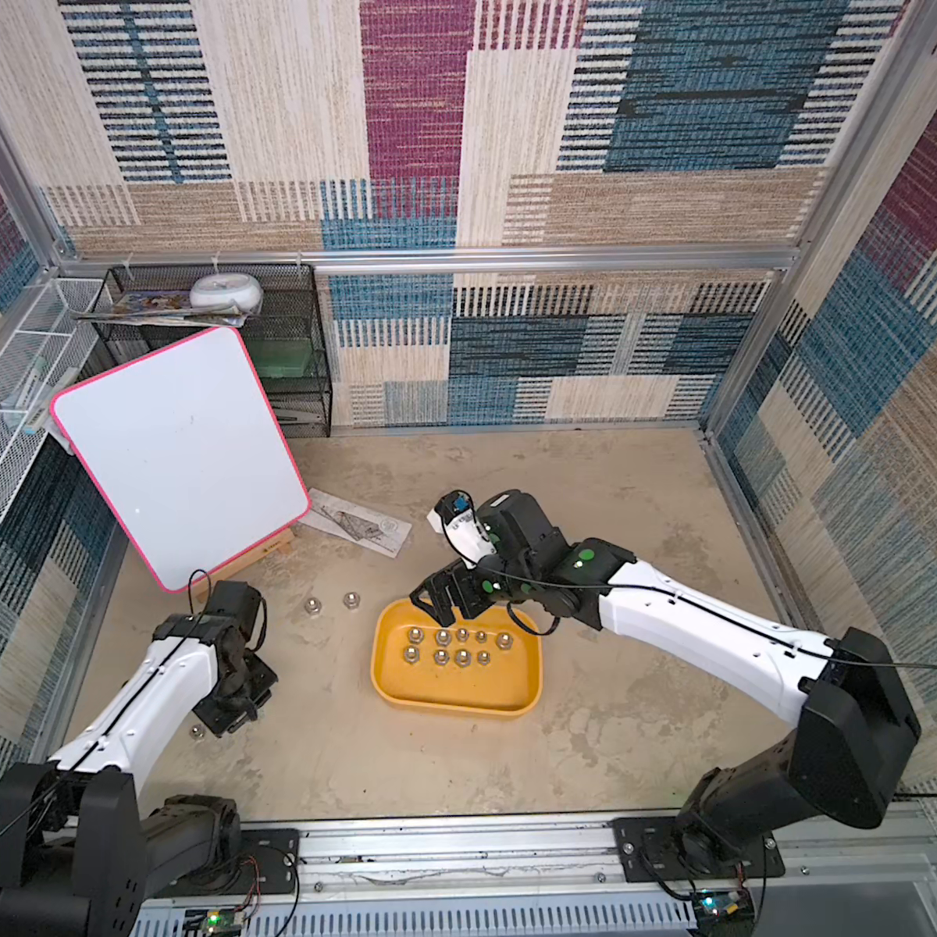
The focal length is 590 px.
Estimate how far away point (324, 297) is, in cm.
103.0
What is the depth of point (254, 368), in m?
0.915
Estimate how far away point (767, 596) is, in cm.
99.4
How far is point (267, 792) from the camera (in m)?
0.804
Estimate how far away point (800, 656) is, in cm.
46.1
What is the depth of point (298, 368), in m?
0.962
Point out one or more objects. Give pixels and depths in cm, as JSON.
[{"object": "white round device", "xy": [236, 292], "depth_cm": 90.2}, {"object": "black mesh shelf rack", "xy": [152, 310], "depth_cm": 92.7}]
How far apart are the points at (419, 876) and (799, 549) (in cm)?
80.3
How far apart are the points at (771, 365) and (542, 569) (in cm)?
74.5
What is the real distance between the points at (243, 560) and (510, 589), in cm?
49.1
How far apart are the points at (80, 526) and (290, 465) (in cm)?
38.5
